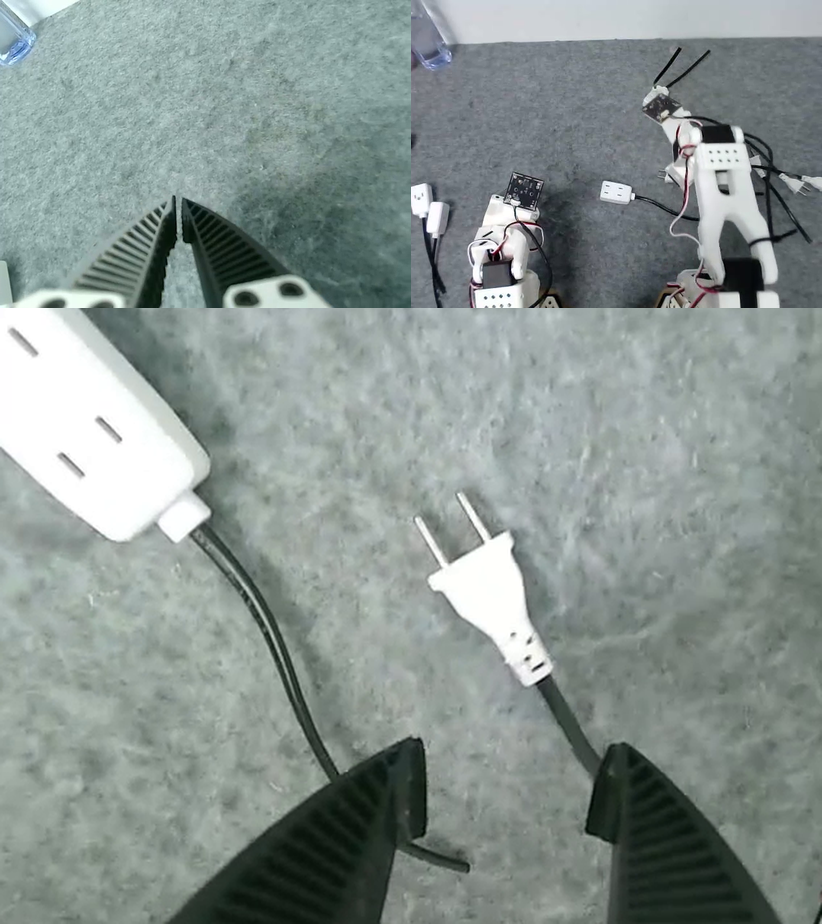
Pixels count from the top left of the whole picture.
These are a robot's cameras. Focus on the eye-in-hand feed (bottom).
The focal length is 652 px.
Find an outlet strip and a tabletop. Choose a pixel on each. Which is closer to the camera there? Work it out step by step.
Outlet strip: pixel (88, 426), depth ≈ 14.3 cm
Tabletop: pixel (754, 437), depth ≈ 17.8 cm
Comparison: 14.3 < 17.8
Answer: outlet strip
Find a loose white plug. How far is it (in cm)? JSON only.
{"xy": [484, 591], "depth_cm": 17.3}
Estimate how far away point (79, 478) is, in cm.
14.6
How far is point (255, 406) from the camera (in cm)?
16.3
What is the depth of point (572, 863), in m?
0.212
